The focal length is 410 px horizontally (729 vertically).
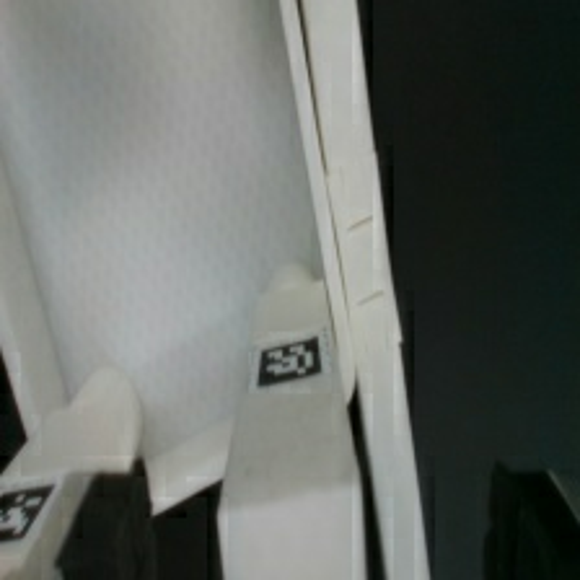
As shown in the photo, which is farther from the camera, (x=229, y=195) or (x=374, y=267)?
(x=229, y=195)

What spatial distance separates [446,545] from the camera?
237 millimetres

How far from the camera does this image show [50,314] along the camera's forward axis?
0.212 meters

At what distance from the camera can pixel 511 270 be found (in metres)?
0.214

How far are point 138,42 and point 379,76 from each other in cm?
11.4

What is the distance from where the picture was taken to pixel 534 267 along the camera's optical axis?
8.42 inches

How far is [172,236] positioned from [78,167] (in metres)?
0.048

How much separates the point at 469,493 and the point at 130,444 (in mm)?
185

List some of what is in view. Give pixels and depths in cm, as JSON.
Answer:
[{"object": "leg", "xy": [317, 480], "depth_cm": 9.2}, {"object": "tabletop", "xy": [156, 208], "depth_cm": 20.4}]

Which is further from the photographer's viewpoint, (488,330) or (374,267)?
(488,330)

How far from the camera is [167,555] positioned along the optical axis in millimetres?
236

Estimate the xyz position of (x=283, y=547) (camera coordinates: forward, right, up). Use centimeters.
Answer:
(9.1, -0.2, -3.3)

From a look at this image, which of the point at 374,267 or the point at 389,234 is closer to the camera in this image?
the point at 374,267

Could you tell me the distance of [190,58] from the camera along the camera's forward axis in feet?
0.635

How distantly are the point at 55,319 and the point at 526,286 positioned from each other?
0.245 meters

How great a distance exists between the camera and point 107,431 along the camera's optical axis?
19.4cm

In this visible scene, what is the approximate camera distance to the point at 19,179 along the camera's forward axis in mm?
202

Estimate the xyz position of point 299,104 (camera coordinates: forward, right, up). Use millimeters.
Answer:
(173, 2, 43)
